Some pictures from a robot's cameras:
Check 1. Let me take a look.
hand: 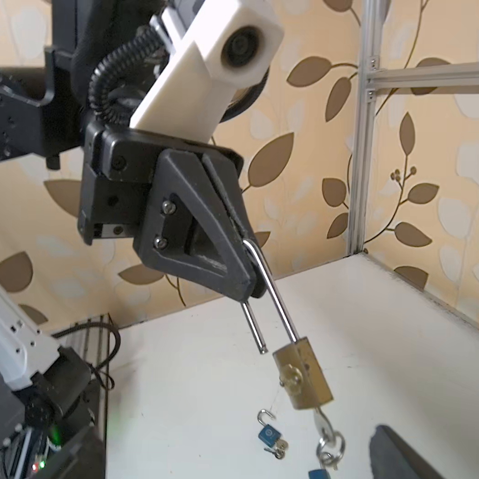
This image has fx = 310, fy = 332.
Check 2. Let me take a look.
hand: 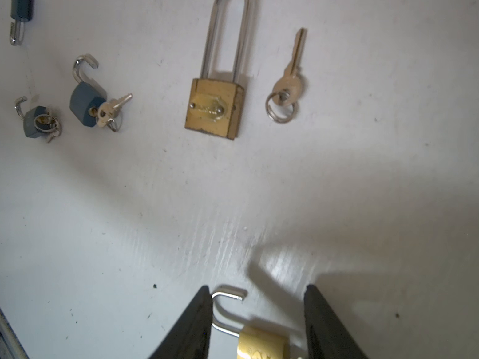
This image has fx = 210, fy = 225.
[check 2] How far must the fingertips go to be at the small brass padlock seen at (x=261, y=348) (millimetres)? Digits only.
28
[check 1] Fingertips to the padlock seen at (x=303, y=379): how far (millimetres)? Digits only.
44
